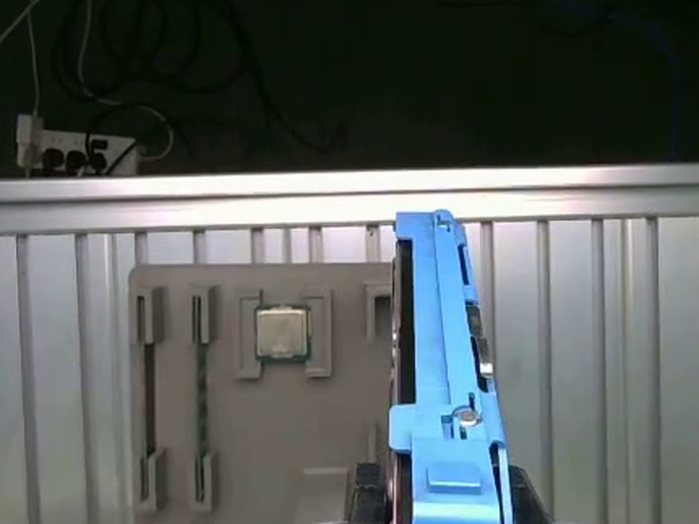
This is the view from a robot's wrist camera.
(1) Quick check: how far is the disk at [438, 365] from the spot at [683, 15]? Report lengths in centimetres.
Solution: around 136.3 cm
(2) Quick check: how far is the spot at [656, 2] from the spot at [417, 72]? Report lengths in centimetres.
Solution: around 50.8 cm
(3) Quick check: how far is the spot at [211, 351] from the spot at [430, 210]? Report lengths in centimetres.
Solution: around 17.8 cm
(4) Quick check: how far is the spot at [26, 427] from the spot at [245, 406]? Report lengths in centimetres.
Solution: around 15.3 cm
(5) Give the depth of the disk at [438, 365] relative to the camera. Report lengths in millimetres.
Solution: around 155 mm
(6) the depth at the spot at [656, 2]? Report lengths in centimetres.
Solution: around 122.6 cm
